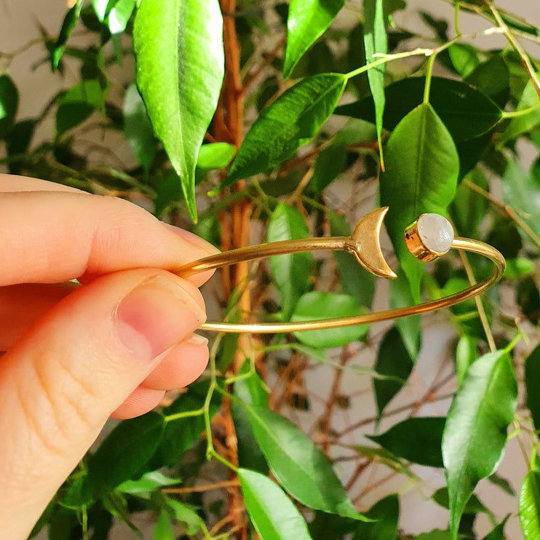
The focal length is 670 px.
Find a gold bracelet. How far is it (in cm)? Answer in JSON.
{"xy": [369, 256], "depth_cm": 12.1}
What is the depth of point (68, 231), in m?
0.134
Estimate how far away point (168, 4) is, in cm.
10.4
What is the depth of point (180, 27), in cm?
10.4
